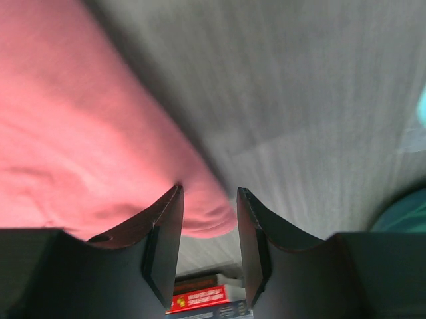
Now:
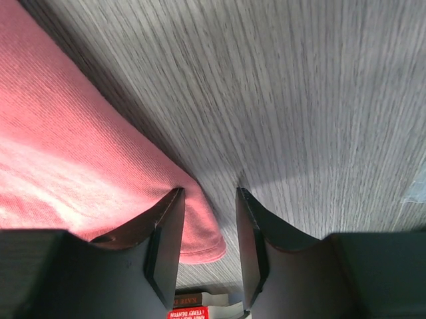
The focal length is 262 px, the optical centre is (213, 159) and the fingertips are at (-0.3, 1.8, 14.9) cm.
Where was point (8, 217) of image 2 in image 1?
[40, 188]
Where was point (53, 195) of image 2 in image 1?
[80, 164]
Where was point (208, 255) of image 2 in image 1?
[221, 229]
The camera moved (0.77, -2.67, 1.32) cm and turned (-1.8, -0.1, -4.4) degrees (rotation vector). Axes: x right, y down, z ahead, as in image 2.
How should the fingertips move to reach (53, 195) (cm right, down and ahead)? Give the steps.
Match in image 1: (80, 164)
Lens distortion: small
Without the rotation = (80, 164) rotated by (1.8, 0.1, 4.4) degrees = (81, 146)
Parallax in y = 146 − 195 = -49 px
Pixels from centre = 146 − 159 = -13 px
Depth = (focal length × move down − pixels from centre × move ahead) / parallax = (262 × (-2.67) − (-13) × 1.32) / (-49) = (-699.54 − (-17.16)) / (-49) = -682.38 / (-49) = 13.9 cm
Right of the camera = (x − centre x) × depth / focal length = (53 − 213) × 13.9 / 262 = -8.5 cm
Down from the camera = (y − centre y) × depth / focal length = (195 − 159) × 13.9 / 262 = 1.9 cm
From the fingertips = (right, down, depth) − fingertips = (-8.5, 1.9, 13.9) − (-0.3, 1.8, 14.9) = (-8.2, 0.1, -1.0) cm
Between the fingers? no
